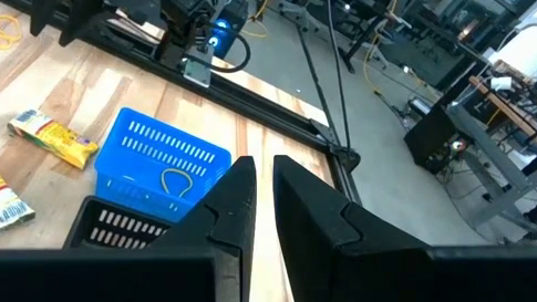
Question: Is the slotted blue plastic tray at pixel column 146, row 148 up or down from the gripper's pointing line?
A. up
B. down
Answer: B

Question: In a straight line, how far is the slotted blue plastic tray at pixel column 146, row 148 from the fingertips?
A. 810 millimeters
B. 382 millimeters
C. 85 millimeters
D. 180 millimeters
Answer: B

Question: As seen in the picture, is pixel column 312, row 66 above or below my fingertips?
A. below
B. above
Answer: B

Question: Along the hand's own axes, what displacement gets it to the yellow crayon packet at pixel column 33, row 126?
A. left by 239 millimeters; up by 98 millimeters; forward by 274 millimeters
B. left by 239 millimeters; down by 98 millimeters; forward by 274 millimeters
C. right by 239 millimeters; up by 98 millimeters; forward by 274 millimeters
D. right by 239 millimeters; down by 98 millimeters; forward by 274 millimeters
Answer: B

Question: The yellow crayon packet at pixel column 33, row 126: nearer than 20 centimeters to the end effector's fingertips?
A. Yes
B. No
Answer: B

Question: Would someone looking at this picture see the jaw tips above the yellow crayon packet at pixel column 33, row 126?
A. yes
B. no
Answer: B

